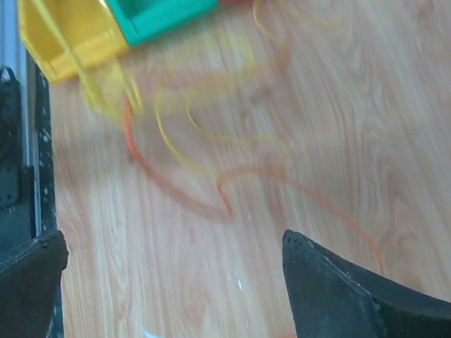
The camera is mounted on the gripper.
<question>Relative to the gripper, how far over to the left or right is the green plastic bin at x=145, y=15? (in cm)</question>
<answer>4.3 left</answer>
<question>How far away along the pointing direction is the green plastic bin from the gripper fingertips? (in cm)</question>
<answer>36.4</answer>
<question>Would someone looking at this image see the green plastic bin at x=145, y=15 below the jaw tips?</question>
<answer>no</answer>
